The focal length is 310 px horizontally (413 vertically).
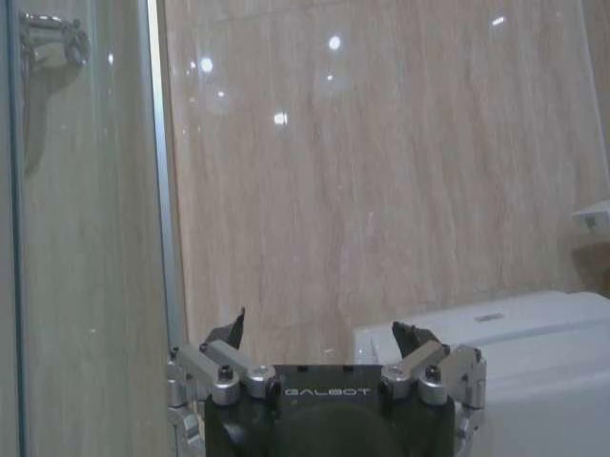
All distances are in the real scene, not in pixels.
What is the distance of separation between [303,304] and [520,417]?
1.444ft

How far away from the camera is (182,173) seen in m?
0.77

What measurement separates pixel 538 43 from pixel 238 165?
81.4 cm

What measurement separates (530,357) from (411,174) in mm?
434

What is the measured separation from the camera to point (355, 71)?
796 mm

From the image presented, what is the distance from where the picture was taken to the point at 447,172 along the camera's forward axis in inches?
29.59

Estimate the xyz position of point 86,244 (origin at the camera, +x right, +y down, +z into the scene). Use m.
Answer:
(-0.512, 0.018, 0.717)

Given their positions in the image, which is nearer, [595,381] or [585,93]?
[595,381]

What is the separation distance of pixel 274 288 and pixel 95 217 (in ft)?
1.43

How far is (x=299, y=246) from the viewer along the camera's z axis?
742mm

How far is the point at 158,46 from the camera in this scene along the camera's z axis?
75.3cm

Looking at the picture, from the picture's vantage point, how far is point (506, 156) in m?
0.76

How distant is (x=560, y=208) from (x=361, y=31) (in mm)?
596

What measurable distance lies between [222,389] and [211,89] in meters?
0.79

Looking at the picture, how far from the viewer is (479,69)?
2.580ft

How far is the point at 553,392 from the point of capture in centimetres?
38.5

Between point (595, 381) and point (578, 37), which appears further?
point (578, 37)

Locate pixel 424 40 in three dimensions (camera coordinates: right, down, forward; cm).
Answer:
(31.0, -38.1, 80.2)

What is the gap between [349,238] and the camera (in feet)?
2.42

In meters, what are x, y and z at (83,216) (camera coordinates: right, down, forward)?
(-0.525, -0.031, 0.725)

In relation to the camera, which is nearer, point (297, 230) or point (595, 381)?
point (595, 381)
